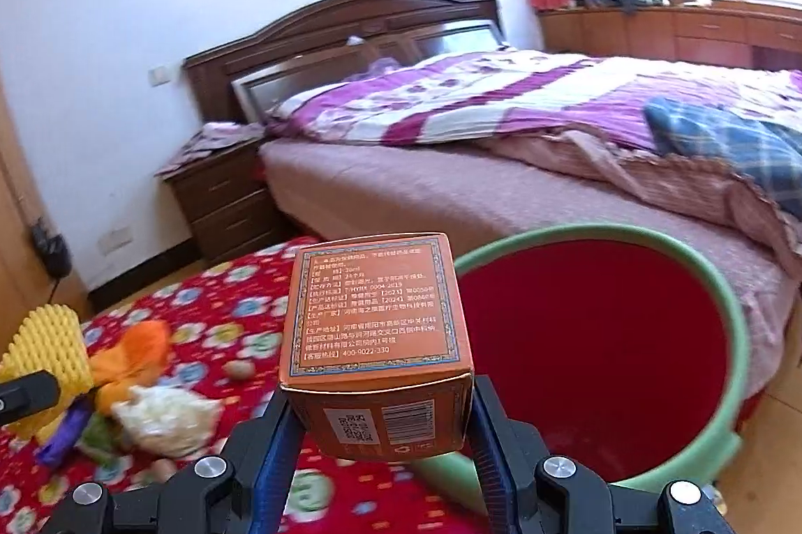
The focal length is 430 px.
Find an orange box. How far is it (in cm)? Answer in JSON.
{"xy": [373, 364], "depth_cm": 9.2}
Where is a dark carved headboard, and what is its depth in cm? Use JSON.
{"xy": [366, 14], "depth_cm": 210.7}
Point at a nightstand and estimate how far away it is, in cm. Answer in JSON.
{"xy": [226, 203], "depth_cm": 176.0}
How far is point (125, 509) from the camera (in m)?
0.062
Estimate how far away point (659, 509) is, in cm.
6.2
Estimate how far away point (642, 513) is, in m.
0.063
